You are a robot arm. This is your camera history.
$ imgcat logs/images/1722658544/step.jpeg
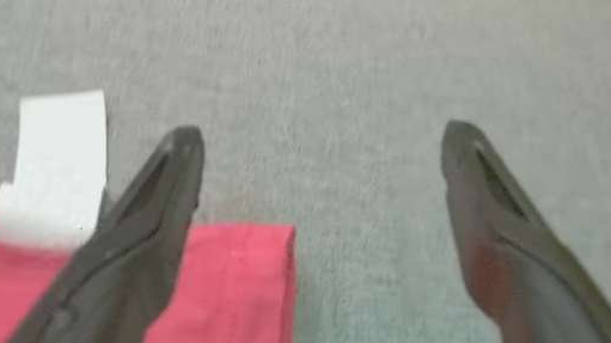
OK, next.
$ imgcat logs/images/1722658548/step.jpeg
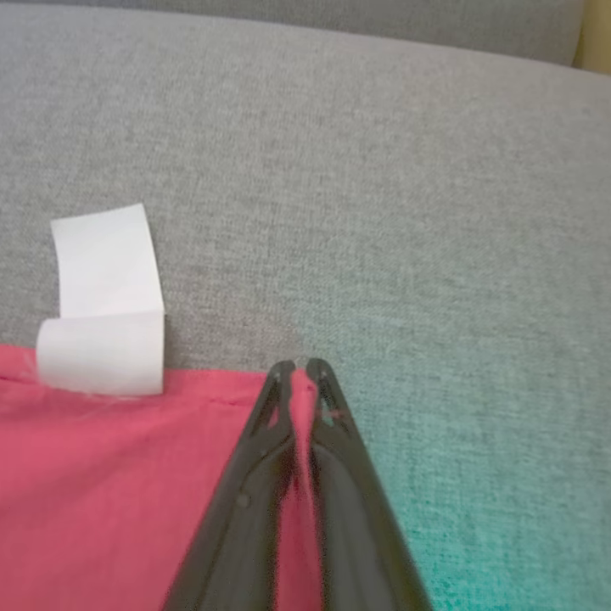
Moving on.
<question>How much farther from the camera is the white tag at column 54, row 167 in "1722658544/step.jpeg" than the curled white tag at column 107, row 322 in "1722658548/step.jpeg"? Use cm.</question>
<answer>7.1</answer>
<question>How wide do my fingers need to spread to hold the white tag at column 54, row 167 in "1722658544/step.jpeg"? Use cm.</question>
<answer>2.8</answer>
